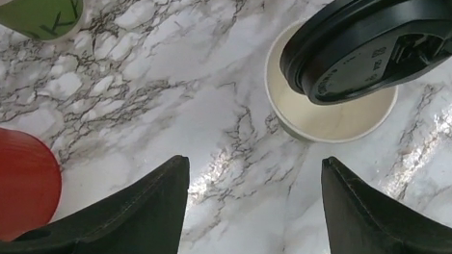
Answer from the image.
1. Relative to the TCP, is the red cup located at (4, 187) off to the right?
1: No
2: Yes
1
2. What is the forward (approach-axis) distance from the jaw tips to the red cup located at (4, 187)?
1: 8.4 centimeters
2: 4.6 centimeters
2
